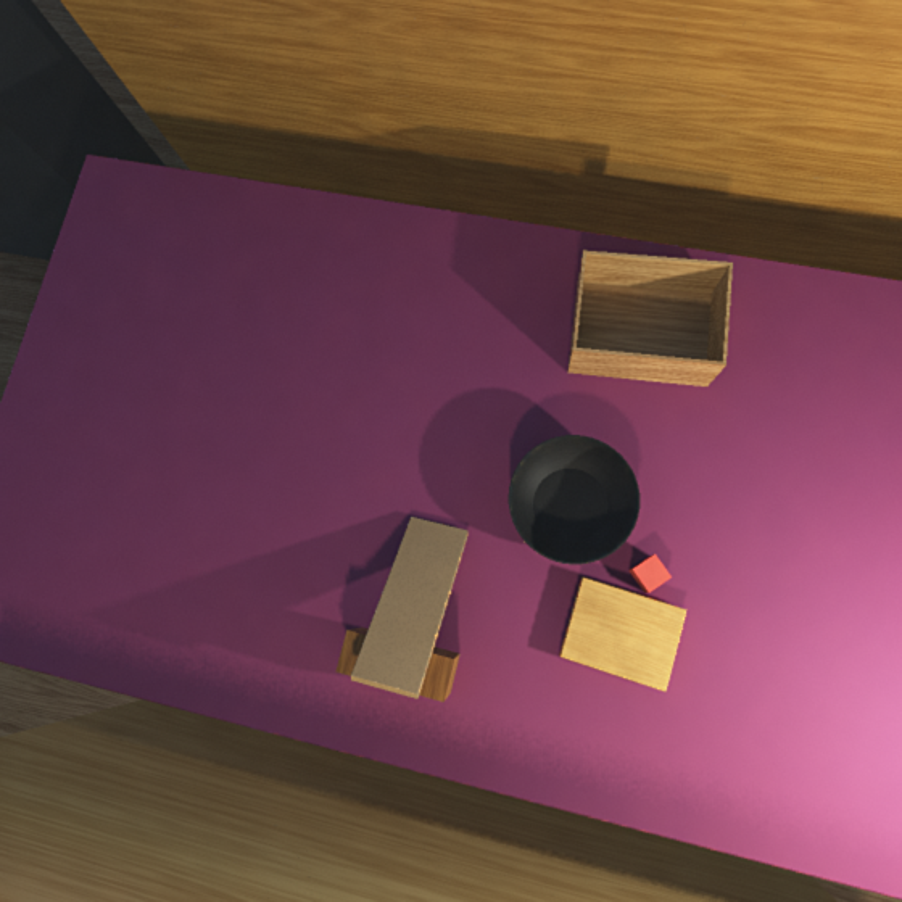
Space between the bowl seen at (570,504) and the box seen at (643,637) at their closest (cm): 1.9
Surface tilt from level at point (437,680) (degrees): 1
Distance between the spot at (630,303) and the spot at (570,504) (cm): 27.2
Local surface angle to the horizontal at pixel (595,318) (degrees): 0
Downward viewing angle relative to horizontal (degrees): 77
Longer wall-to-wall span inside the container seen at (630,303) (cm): 16.5
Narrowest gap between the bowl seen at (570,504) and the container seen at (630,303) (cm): 9.4
